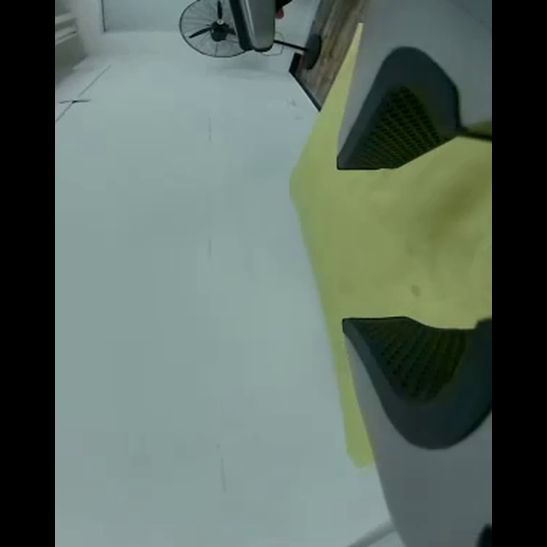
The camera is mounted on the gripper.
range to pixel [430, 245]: 322 millimeters
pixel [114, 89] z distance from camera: 1066 millimeters
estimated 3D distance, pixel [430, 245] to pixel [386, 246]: 94 millimeters
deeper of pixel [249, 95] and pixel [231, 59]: pixel [231, 59]
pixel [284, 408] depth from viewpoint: 655 millimeters
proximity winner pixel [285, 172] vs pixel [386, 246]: pixel [386, 246]
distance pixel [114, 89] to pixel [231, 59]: 1582 millimeters
